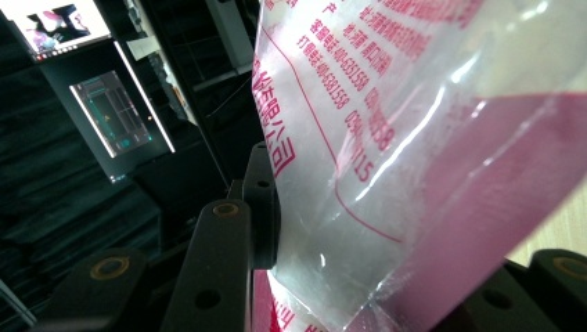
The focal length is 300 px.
The camera is separated from the spot at (183, 212) by 6.9 ft.
As the crow flies, the spot at (356, 188) to the spot at (50, 44) is 6.3 ft.
The depth of the spot at (255, 127) exceeds that of the spot at (356, 188) by 6.2 ft.
The z-distance from the camera to the spot at (15, 242) is 6.1 ft.
The distance from the camera to the spot at (50, 44) comes out to 4.8 ft.
